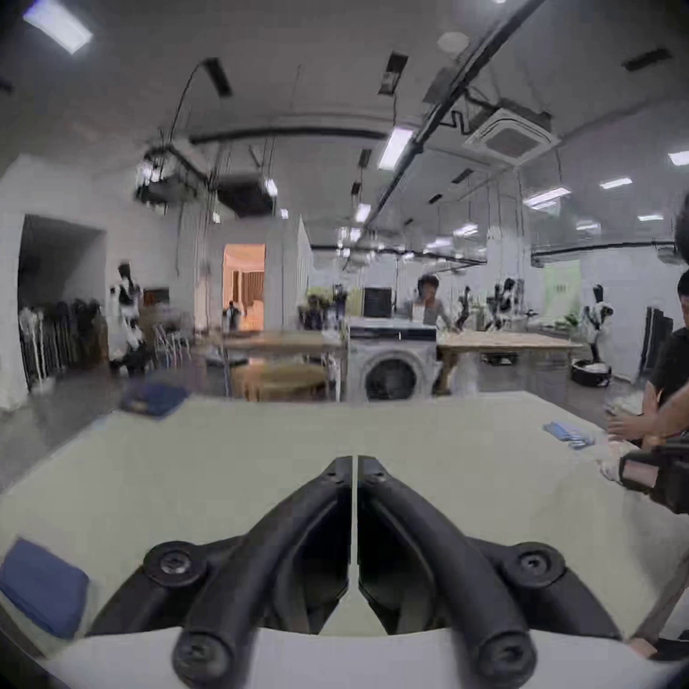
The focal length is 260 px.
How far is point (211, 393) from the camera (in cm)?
247.8
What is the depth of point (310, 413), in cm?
96.9
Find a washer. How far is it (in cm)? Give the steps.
Location: (393, 352)
Edge pixels: (347, 359), (436, 361)
Span in pixels = √((436 - 347)² + (361 - 359)²) = 89 px
Physical span ≈ 59.2 cm
Depth = focal length · physical span / span in pixels = 260 · 59.2 / 89 = 172.9 cm
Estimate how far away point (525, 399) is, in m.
1.069
